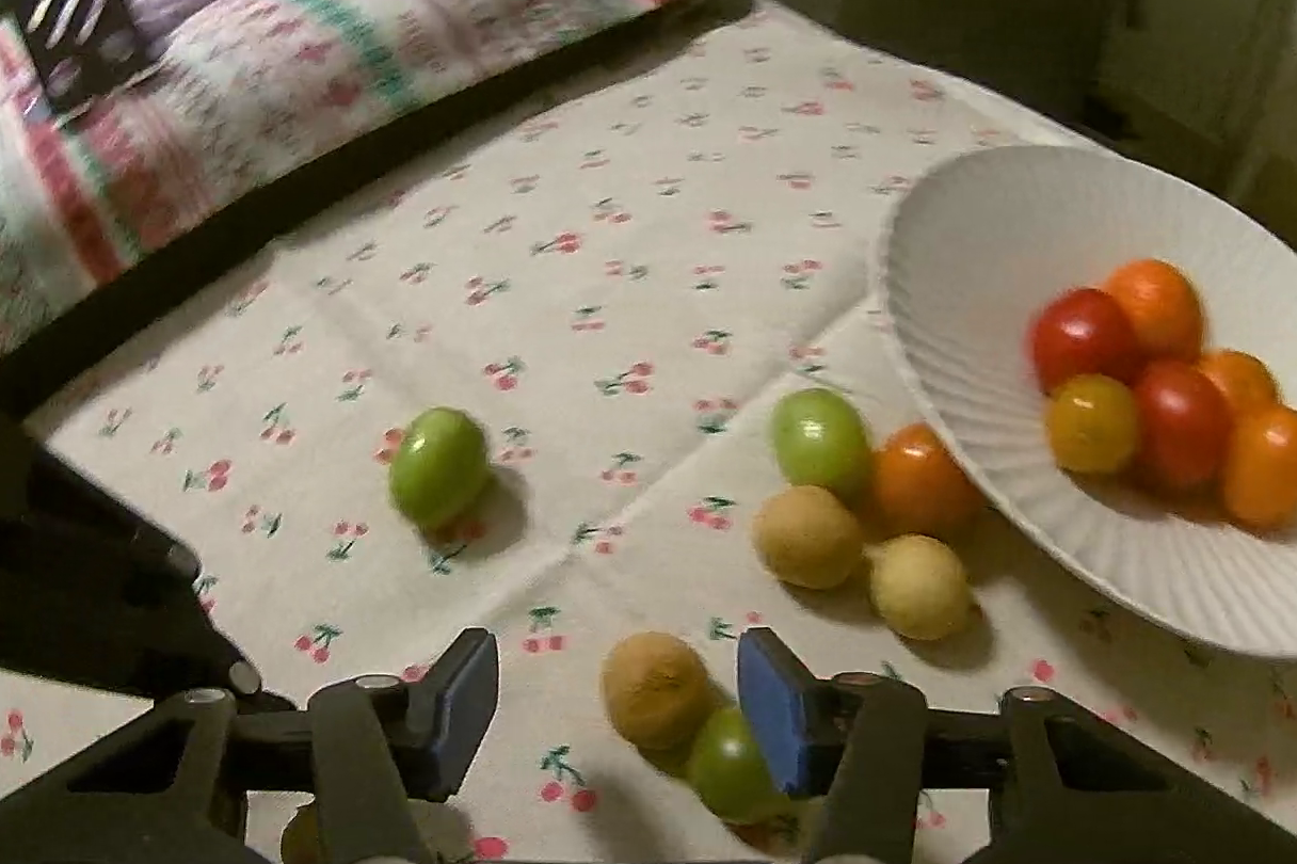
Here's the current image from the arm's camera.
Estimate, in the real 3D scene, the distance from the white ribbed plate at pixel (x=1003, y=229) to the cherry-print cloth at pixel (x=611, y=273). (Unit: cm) Roughly 14.5 cm in a straight line.
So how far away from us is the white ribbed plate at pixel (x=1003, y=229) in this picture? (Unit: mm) The white ribbed plate at pixel (x=1003, y=229) sits about 250 mm away.
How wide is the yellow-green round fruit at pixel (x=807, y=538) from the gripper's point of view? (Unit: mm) 29 mm
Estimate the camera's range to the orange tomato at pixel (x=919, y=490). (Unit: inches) The depth is 7.7 in.
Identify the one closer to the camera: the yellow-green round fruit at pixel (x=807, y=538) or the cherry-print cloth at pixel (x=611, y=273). the yellow-green round fruit
